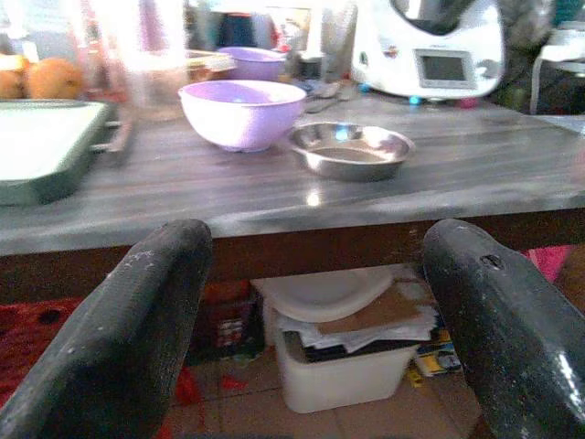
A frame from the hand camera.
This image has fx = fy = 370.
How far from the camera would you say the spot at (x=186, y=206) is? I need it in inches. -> It's about 12.2 inches away.
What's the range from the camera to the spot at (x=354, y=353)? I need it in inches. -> I'd estimate 30.8 inches.
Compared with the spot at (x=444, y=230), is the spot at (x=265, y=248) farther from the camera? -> yes
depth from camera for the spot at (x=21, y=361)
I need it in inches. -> It's roughly 17.7 inches from the lens.
